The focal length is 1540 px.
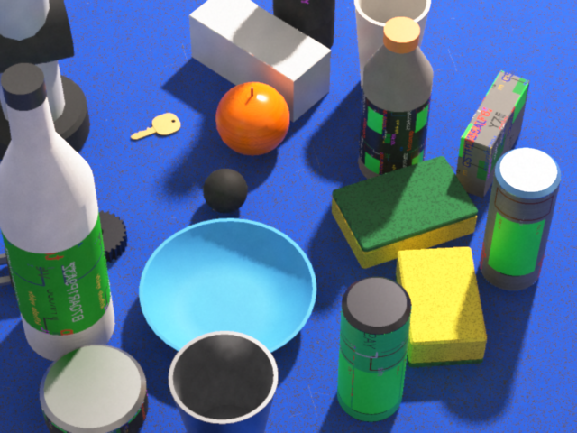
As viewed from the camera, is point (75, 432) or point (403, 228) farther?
point (403, 228)

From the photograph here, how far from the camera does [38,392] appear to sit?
4.155 ft

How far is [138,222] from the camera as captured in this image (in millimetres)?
1377

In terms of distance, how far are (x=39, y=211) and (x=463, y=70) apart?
522mm

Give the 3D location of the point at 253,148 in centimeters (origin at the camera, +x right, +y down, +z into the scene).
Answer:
(-3.1, -6.1, 139.4)

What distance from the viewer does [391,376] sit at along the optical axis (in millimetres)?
1199

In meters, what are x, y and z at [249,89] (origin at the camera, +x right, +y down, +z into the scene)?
(-0.035, -0.114, 1.394)

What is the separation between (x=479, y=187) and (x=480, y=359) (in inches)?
7.05

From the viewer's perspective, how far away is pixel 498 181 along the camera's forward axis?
1238mm

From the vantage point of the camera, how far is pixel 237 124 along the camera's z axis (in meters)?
1.383

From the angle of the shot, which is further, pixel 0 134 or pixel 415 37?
pixel 0 134

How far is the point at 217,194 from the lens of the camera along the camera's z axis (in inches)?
53.36

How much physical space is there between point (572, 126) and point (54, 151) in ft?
1.795

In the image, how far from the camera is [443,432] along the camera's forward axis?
1244mm

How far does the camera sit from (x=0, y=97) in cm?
139.7

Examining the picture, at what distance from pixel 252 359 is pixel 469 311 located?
7.56 inches

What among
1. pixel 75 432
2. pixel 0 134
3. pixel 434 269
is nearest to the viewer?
pixel 75 432
